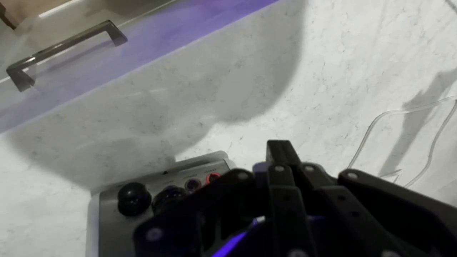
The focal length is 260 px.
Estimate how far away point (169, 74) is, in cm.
23.7
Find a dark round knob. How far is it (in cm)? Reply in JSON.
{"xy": [134, 195], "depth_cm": 22.8}
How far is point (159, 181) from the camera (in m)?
0.269
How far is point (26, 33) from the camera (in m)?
0.712
